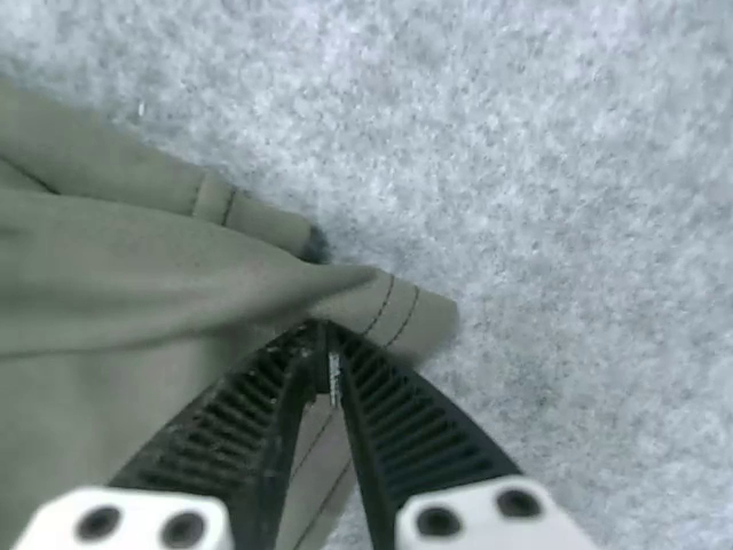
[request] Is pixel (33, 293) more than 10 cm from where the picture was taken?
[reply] Yes.
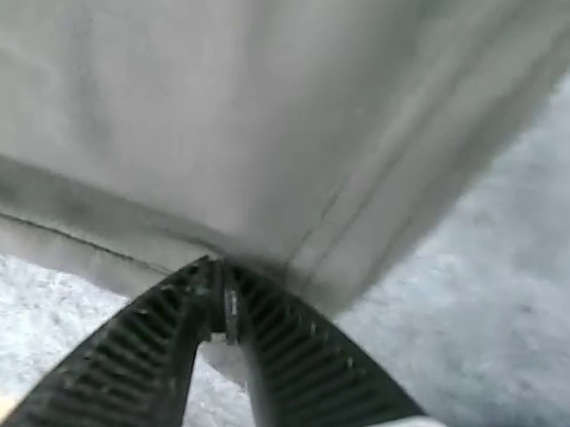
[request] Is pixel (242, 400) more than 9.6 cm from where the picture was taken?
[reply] Yes.
